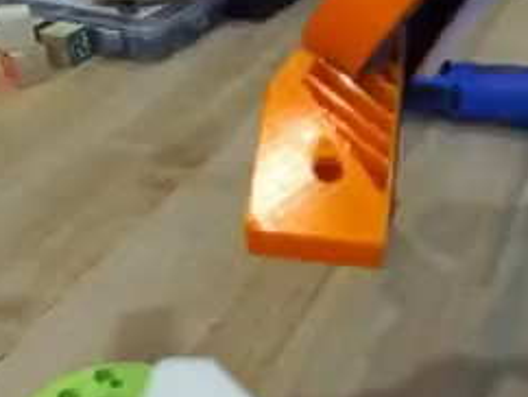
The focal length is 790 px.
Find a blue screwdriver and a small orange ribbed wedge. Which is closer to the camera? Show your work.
Blue screwdriver: at (513, 94), depth: about 59.7 cm
Small orange ribbed wedge: at (324, 171), depth: about 21.2 cm
Comparison: 21.2 < 59.7
Closer to the camera: small orange ribbed wedge
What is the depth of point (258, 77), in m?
0.695
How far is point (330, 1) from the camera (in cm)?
21.9
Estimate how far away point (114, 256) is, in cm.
48.5
